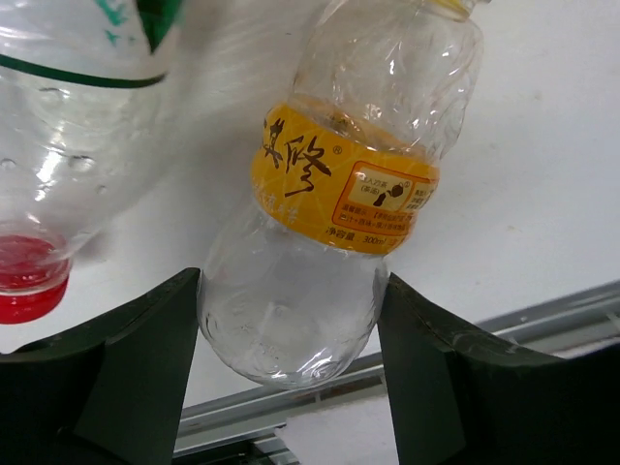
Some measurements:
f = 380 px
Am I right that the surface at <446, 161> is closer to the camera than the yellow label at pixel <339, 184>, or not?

No

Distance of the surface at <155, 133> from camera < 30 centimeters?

Yes

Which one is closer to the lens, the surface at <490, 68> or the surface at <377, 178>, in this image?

The surface at <377, 178>

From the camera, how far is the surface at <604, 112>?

15.3 centimeters

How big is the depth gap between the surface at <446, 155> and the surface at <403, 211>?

5.3 centimeters

